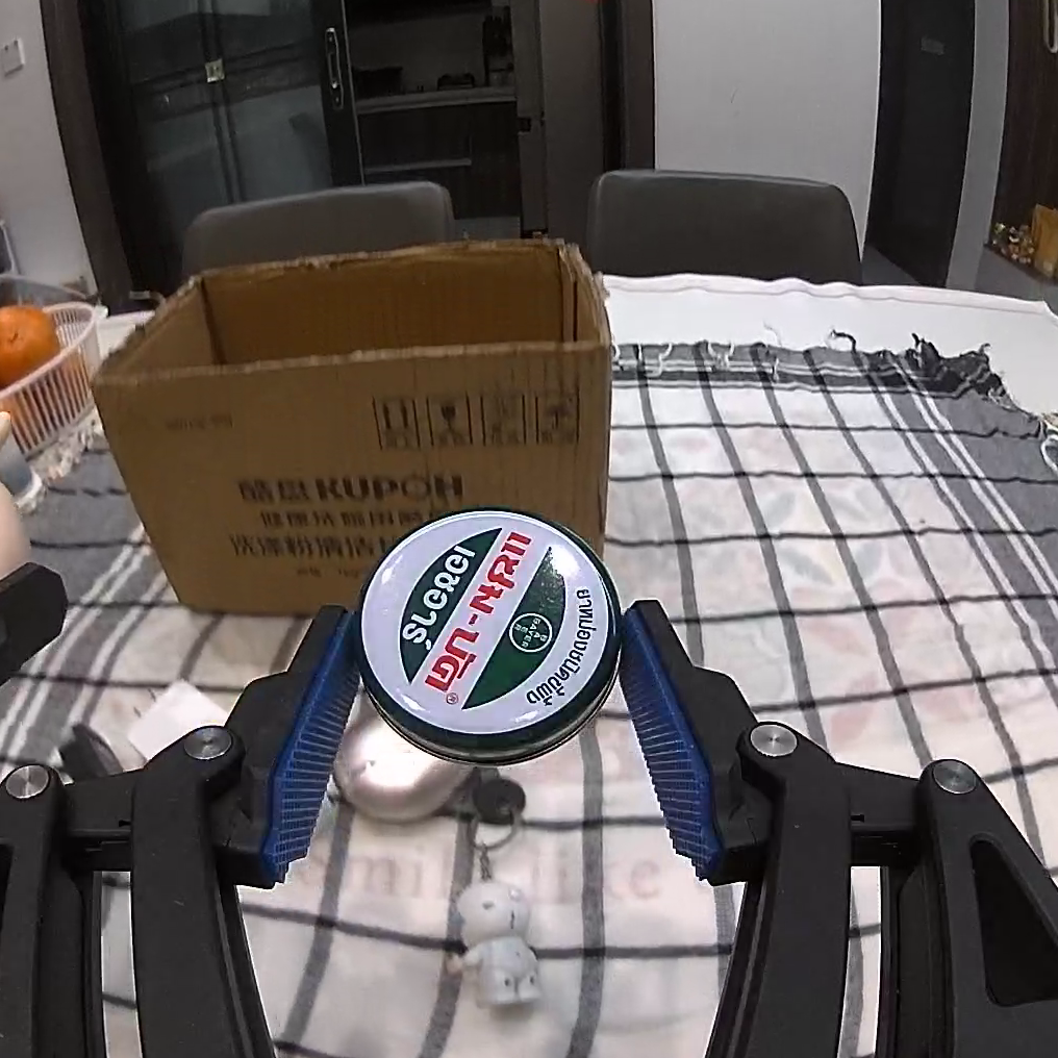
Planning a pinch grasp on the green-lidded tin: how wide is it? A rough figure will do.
My estimate is 4 cm.

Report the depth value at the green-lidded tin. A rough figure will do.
Estimated at 11 cm.

